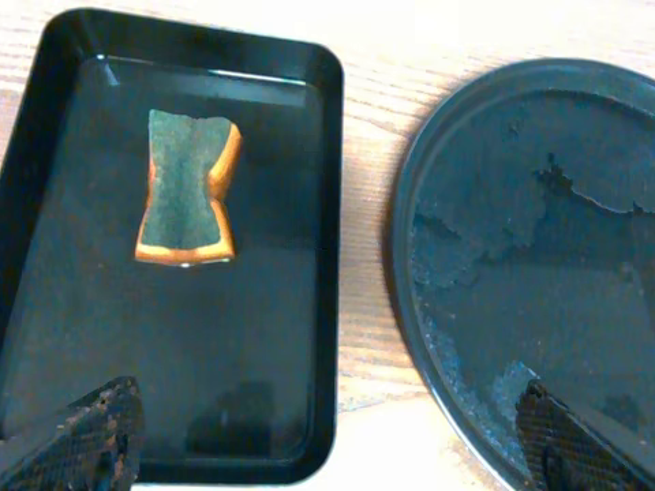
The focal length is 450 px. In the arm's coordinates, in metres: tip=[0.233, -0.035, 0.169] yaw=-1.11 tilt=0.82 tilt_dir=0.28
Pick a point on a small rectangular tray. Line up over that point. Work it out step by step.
Small rectangular tray: pixel (79, 315)
Going straight down, the gripper lands at: (271, 405)
Offset right in the image ~ -0.114 m
Offset up in the image ~ 0.048 m
Image right, in the arm's axes = (cos(yaw), sin(yaw)) = (cos(-1.11), sin(-1.11)) = (0.445, -0.896)
Image up, in the arm's axes = (-sin(yaw), cos(yaw)) = (0.896, 0.445)
Move = offset right * image right + offset up * image up = -0.114 * (0.445, -0.896) + 0.048 * (0.896, 0.445) = (-0.008, 0.124) m
Goal = tip + move = (0.233, -0.035) + (-0.008, 0.124) = (0.225, 0.089) m
Length of the move = sqrt((-0.008)**2 + 0.124**2) = 0.124 m
Lined up before moving (within 0.02 m)? 0.124 >= 0.02, so no
